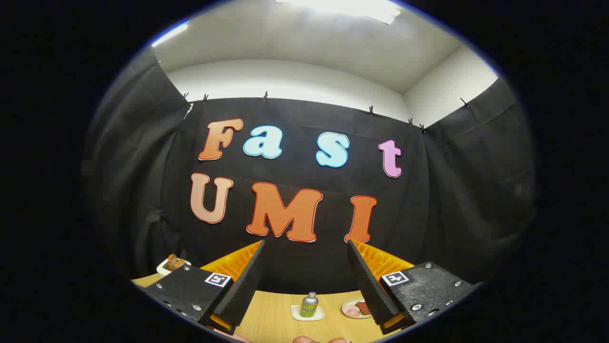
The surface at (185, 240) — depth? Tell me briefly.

About 66.2 cm from the camera.

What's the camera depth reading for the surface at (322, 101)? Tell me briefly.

Depth: 105.1 cm.

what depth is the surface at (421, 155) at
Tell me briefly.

Roughly 93.4 cm.

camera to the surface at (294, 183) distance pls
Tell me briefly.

Depth: 78.7 cm.

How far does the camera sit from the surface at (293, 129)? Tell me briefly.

Maybe 86.8 cm.

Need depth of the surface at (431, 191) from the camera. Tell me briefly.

Roughly 84.5 cm.

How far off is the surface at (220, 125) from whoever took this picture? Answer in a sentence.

It's 84.5 cm away.

